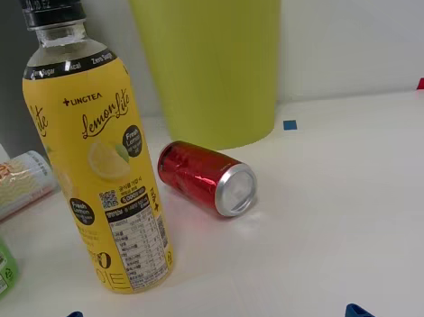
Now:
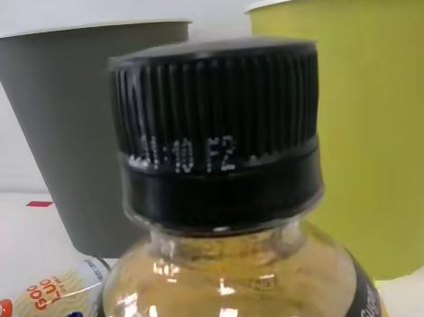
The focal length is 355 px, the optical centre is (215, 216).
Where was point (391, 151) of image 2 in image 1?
[218, 53]
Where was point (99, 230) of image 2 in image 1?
[32, 140]
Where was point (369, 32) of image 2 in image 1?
out of view
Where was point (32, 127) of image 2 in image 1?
out of view
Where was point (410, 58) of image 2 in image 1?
out of view
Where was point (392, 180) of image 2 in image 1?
[223, 73]
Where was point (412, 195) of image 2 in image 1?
[239, 83]
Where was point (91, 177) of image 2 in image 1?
[18, 97]
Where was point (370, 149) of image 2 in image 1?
[204, 53]
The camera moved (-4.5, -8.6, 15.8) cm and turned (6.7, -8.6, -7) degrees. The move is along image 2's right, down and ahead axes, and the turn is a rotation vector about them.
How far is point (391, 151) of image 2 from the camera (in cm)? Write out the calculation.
Same point in image 1: (218, 53)
Lens distortion: small
With the camera's turn undone = (218, 53) rotated by (-6.7, 8.6, 7) degrees = (287, 103)
Disparity in x = 287 - 391 = -104 px
Pixels from centre = 287 - 215 = 72 px
Depth = (focal length × move right - pixels from centre × move ahead) / disparity = (355 × (-4.5) - 72 × 15.8) / (-104) = (-1597.5 - 1137.6) / (-104) = -2735.1 / (-104) = 26.3 cm
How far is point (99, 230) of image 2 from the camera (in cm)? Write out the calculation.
Same point in image 1: (32, 140)
Lens distortion: small
With the camera's turn undone = (32, 140) rotated by (-6.7, 8.6, 7) degrees = (105, 169)
Disparity in y = 169 - 230 = -61 px
Pixels from centre = 169 - 216 = -47 px
Depth = (focal length × move down - pixels from centre × move ahead) / disparity = (355 × (-8.6) - (-47) × 15.8) / (-61) = (-3053 - (-742.6)) / (-61) = -2310.4 / (-61) = 37.9 cm
